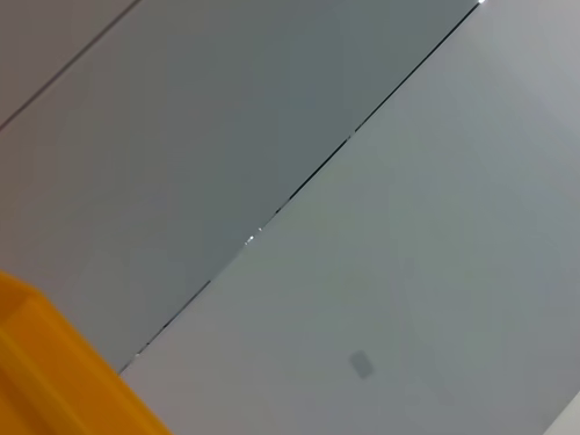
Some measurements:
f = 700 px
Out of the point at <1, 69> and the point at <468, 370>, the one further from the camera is the point at <468, 370>.
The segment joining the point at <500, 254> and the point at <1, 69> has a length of 60.5cm.
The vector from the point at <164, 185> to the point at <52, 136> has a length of 15.1cm.
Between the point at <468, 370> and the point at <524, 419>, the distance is 8.2cm.
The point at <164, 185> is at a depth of 64.1cm.
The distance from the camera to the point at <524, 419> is 80.1cm.
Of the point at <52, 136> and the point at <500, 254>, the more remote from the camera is the point at <500, 254>.
